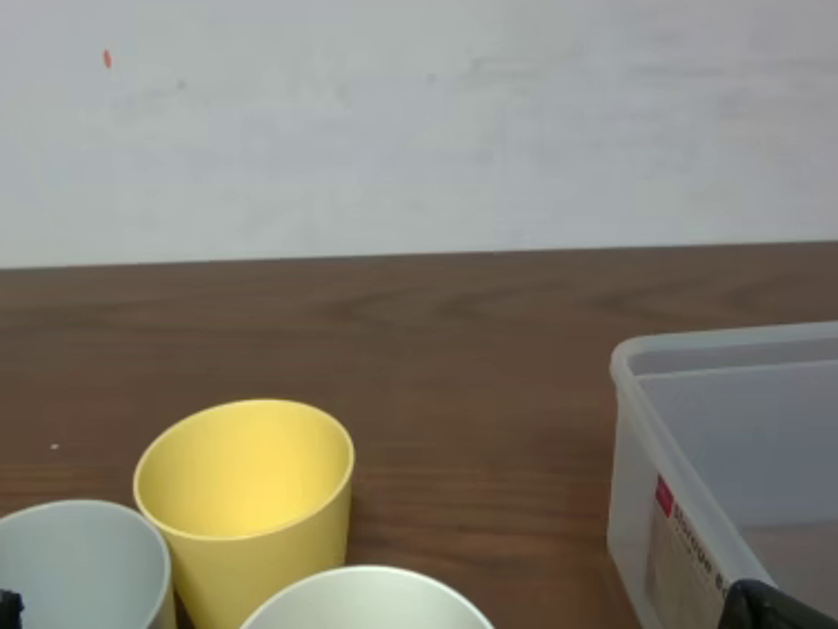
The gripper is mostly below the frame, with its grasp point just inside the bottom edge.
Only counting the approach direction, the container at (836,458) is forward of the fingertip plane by 187 mm.
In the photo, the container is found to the right of the gripper.
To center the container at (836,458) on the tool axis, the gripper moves 205 mm to the right and 97 mm down.
